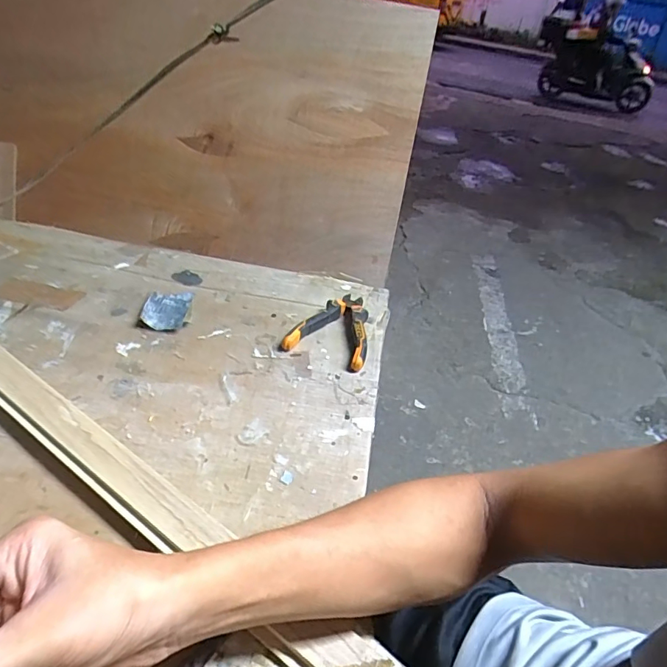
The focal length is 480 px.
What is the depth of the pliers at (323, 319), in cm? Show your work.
Edges: (278, 346), (367, 346)
Actual span across the line of sight ≈ 11.7 cm
Span in pixels = 367 - 278 = 89 px
Depth = focal length × actual span / span in pixels = 480 × 11.7 / 89 = 63.1 cm
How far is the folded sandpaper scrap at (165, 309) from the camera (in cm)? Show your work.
Edges: (139, 312), (189, 312)
Actual span across the line of sight ≈ 6.5 cm
Span in pixels = 189 - 139 = 50 px
Depth = focal length × actual span / span in pixels = 480 × 6.5 / 50 = 62.4 cm
